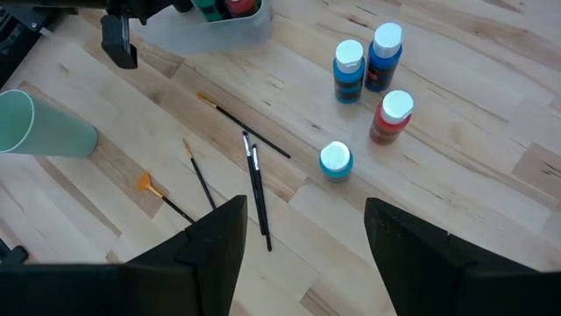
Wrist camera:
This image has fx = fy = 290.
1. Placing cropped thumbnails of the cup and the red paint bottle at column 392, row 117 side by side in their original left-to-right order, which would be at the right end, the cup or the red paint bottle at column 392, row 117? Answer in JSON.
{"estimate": "the red paint bottle"}
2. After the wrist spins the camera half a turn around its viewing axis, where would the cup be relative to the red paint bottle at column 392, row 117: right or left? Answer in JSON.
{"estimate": "right"}
